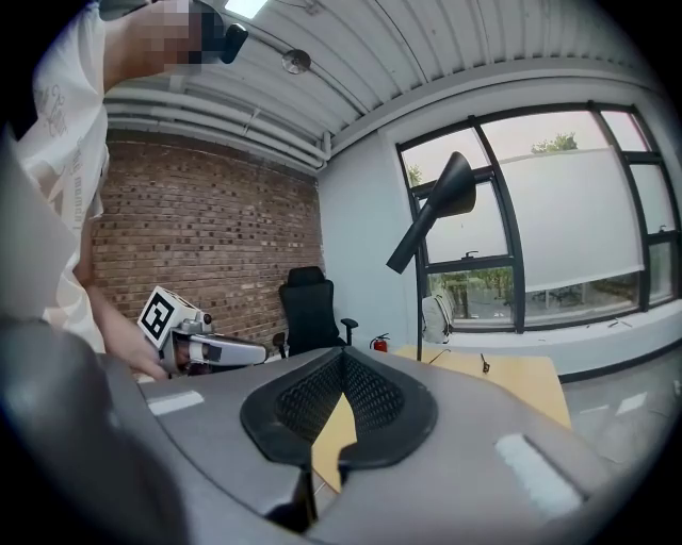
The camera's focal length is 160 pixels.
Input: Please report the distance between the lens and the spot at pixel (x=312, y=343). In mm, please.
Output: About 1357 mm.
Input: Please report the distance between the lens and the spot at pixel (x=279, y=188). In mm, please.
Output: About 1686 mm.
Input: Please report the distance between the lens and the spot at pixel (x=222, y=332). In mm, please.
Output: About 1141 mm.
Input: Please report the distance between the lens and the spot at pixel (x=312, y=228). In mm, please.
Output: About 2025 mm.
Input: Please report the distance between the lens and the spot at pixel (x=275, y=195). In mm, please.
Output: About 1644 mm.
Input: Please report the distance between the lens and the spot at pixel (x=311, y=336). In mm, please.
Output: About 1388 mm.
